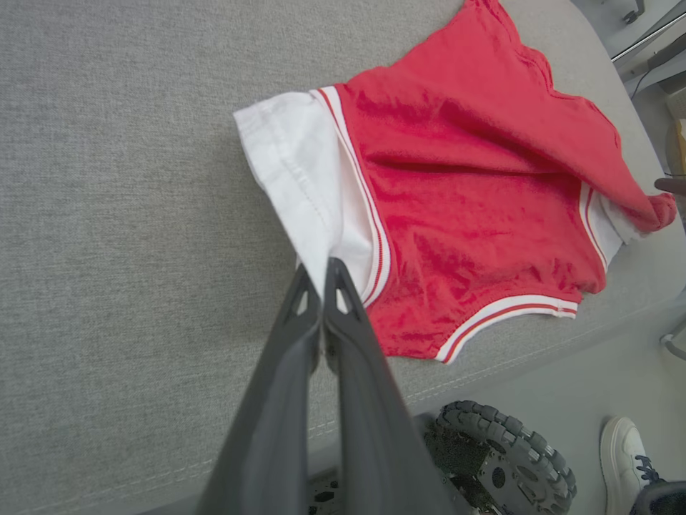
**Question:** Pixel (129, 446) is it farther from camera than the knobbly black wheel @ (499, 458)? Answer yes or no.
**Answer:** No

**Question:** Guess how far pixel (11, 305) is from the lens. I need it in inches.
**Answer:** 5.2 inches, roughly.

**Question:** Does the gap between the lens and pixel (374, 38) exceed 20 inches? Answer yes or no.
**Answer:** No

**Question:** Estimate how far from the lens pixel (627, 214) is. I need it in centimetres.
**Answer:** Its depth is about 36.5 centimetres.

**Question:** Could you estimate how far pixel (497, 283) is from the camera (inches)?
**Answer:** 10.9 inches.

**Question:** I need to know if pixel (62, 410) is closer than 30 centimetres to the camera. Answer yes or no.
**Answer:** Yes

